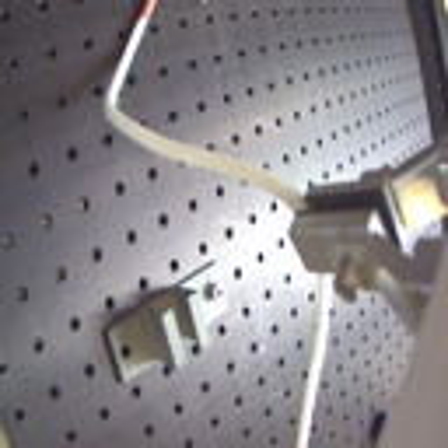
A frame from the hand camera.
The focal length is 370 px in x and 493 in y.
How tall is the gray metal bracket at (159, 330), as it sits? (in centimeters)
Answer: ~3.0 cm
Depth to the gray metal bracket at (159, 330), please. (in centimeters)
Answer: ~22.2 cm
